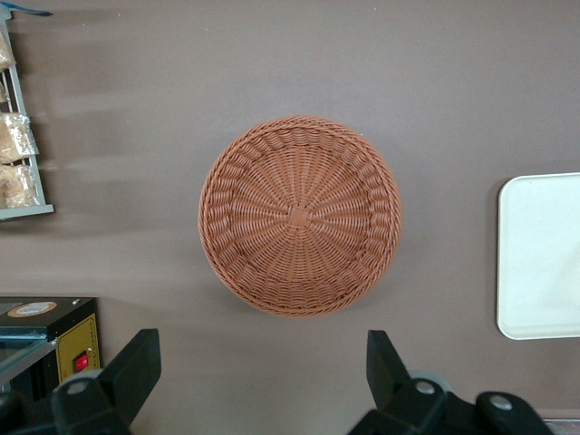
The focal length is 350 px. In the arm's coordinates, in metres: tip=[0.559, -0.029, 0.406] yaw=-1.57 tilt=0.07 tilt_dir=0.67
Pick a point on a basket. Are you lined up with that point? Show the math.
Basket: at (300, 215)
Going straight down, the gripper lands at: (294, 229)
Offset right in the image ≈ 0.009 m
Offset up in the image ≈ 0.021 m
Image right, in the arm's axes = (cos(yaw), sin(yaw)) = (cos(-1.57), sin(-1.57)) = (0.001, -1.000)
Image up, in the arm's axes = (-sin(yaw), cos(yaw)) = (1.000, 0.001)
Move = offset right × image right + offset up × image up = 0.009 × (0.001, -1.000) + 0.021 × (1.000, 0.001) = (0.021, -0.009) m
Goal = tip + move = (0.559, -0.029) + (0.021, -0.009) = (0.580, -0.038) m
Distance to move = √(0.021² + (-0.009)²) = 0.023 m
Lined up (within 0.02 m)? 0.023 ≥ 0.02, so no
